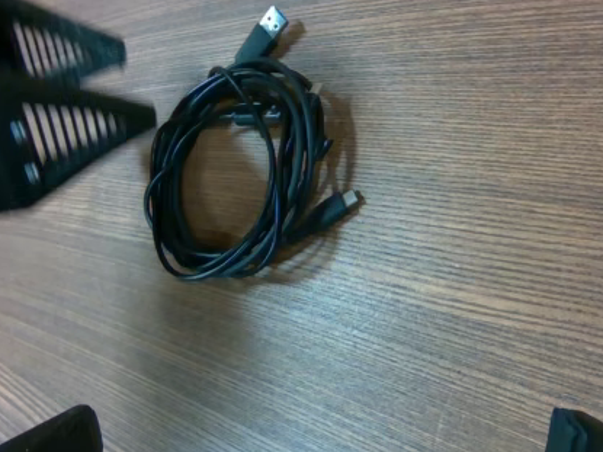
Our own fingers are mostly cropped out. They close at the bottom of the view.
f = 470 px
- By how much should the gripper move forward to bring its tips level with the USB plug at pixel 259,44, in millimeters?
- Estimated 221 mm.
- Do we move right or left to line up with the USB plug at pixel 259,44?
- left
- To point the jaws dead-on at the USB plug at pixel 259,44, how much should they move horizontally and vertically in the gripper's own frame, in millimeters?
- You'd move 42 mm to the left and 71 mm up.
